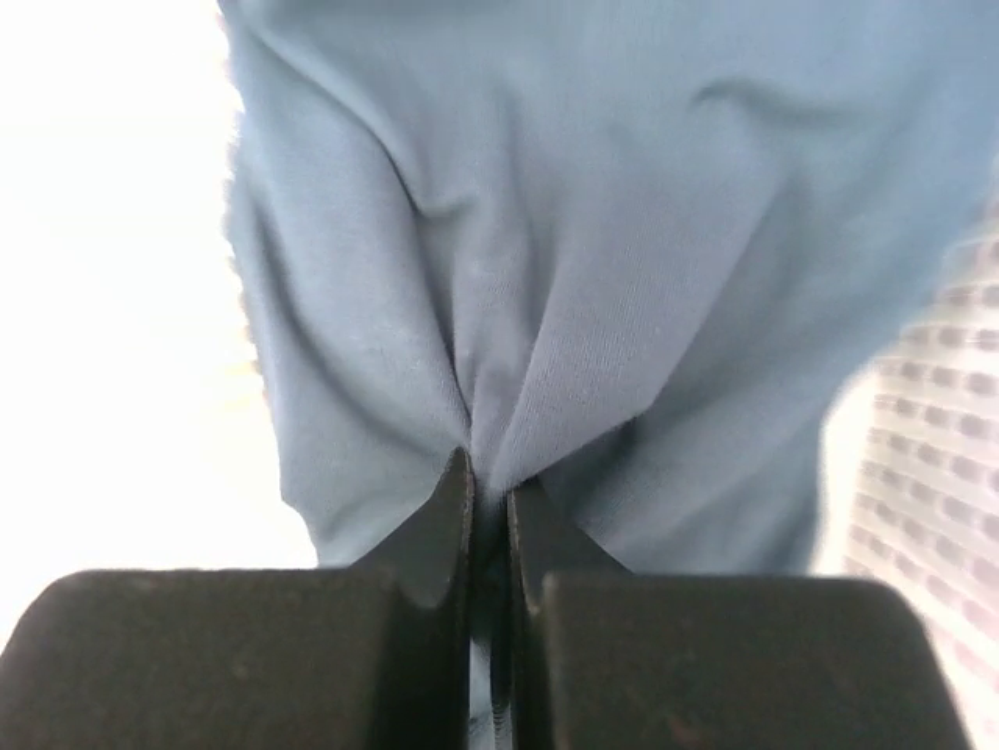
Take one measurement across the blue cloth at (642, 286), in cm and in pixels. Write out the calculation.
Actual span ≈ 19.1 cm
Opposite edges: (245, 286), (931, 286)
Span in the image = 931 - 245 = 686 px
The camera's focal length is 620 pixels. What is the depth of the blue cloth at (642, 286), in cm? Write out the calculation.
Depth = focal length * actual span / span in the image = 620 * 19.1 / 686 = 17.3 cm
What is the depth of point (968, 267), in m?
0.17
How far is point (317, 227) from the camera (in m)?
0.17
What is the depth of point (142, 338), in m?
0.22
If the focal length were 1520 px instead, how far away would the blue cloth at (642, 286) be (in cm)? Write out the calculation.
Depth = focal length * actual span / span in the image = 1520 * 19.1 / 686 = 42.3 cm
